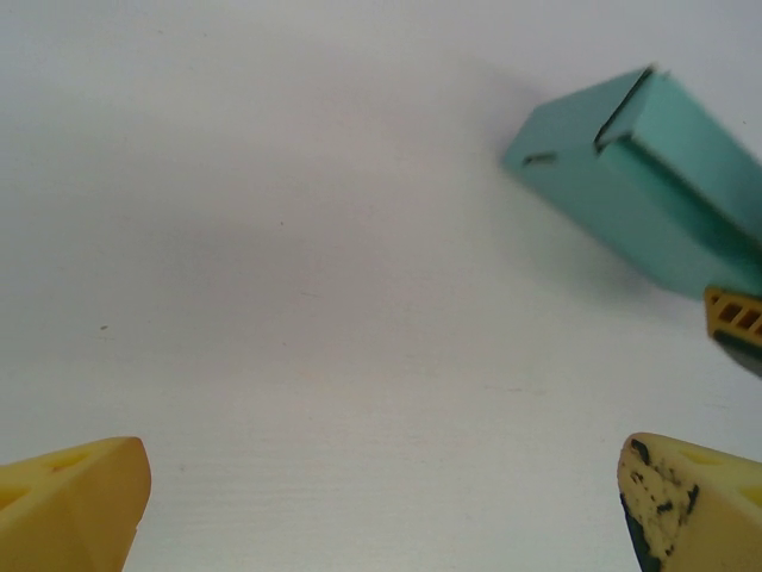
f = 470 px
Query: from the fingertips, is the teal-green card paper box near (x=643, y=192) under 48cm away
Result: Yes.
